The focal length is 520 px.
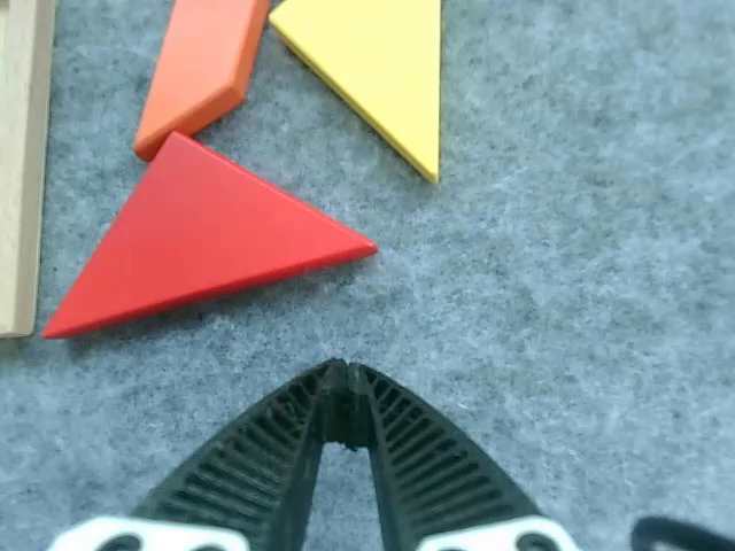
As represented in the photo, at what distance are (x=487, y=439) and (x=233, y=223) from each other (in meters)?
0.086

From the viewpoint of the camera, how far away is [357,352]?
13.8 cm

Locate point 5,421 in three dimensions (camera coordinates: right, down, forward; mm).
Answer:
(-107, 41, 147)

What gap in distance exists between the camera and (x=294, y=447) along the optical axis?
0.094m

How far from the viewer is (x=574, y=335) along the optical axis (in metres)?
0.133

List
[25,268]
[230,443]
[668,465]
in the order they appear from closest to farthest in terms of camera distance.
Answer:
[230,443] → [668,465] → [25,268]

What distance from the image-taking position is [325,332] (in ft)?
0.459

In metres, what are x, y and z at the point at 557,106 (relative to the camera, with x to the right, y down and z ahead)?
(0.048, -0.046, 0.142)

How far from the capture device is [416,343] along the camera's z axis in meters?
0.137

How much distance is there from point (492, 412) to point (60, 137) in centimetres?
15.2

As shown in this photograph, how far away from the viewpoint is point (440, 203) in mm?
142

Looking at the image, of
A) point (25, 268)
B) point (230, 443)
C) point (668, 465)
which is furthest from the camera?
point (25, 268)

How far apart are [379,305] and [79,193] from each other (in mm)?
97

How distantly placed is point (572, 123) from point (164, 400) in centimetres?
13.4

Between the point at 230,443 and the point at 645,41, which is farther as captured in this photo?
the point at 645,41

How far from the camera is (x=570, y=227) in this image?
13.7 centimetres

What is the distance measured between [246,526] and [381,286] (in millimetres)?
75

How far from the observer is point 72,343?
0.148 meters

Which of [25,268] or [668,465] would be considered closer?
[668,465]

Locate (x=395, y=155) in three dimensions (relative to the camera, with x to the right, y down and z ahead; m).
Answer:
(0.004, -0.034, 0.146)

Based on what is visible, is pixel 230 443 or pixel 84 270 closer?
pixel 230 443

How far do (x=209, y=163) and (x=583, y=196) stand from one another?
0.332ft

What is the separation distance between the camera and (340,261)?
13.5cm
